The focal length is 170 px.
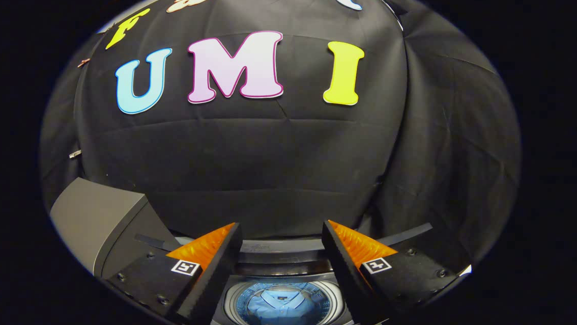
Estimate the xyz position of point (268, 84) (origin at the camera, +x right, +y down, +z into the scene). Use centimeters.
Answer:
(-6.3, -28.7, 48.2)

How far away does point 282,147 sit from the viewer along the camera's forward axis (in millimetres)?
594

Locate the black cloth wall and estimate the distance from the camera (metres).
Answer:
(279, 166), 0.625 metres

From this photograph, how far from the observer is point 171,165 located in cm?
55.7

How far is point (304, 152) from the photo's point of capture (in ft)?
2.008

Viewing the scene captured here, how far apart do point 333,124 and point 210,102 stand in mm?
436

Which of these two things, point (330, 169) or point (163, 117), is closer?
point (163, 117)

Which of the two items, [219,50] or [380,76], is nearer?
[219,50]

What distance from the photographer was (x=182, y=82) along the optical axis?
16.68 inches

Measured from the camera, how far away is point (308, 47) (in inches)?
16.87

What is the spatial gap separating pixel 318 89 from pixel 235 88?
277 mm

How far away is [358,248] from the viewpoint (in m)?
0.096

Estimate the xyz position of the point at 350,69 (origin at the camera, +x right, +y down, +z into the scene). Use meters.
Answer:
(0.227, -0.381, 0.480)

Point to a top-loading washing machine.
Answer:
(269, 254)

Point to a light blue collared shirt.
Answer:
[279,308]

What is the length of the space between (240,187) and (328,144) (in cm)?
39.5

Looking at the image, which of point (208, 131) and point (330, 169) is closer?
point (208, 131)

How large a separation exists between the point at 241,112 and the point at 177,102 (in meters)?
0.244

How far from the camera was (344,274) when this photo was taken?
0.077 meters

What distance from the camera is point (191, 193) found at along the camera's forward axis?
2.055 ft
